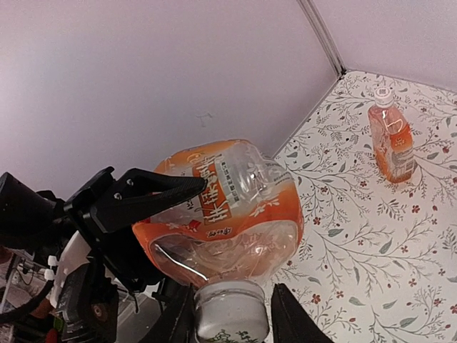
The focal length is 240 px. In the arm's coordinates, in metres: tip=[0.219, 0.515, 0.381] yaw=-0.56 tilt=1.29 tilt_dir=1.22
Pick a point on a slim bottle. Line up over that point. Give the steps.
Slim bottle: pixel (390, 130)
Going straight down, the gripper lands at: (365, 324)
Offset right in the picture ~ 0.154 m
Offset up in the picture ~ 0.238 m
Picture right, in the arm's axes = (cos(yaw), sin(yaw)) = (cos(-0.56), sin(-0.56)) = (0.847, -0.531)
Picture up, in the arm's axes = (-sin(yaw), cos(yaw)) = (0.531, 0.847)
Move = offset right * picture right + offset up * picture up = 0.154 * (0.847, -0.531) + 0.238 * (0.531, 0.847) = (0.257, 0.120) m
Target = tip + move = (0.219, 0.515) + (0.257, 0.120) = (0.476, 0.635) m
Length of the move = sqrt(0.257**2 + 0.120**2) = 0.284 m
Lined up before moving (within 0.02 m)? 0.284 >= 0.02, so no
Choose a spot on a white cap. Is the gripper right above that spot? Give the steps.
White cap: pixel (383, 94)
Going straight down, the gripper lands at: (365, 324)
Offset right in the picture ~ 0.166 m
Offset up in the picture ~ 0.264 m
Picture right, in the arm's axes = (cos(yaw), sin(yaw)) = (cos(-0.56), sin(-0.56)) = (0.847, -0.531)
Picture up, in the arm's axes = (-sin(yaw), cos(yaw)) = (0.531, 0.847)
Move = offset right * picture right + offset up * picture up = 0.166 * (0.847, -0.531) + 0.264 * (0.531, 0.847) = (0.281, 0.135) m
Target = tip + move = (0.219, 0.515) + (0.281, 0.135) = (0.500, 0.650) m
Length of the move = sqrt(0.281**2 + 0.135**2) = 0.312 m
Lined up (within 0.02 m)? 0.312 >= 0.02, so no
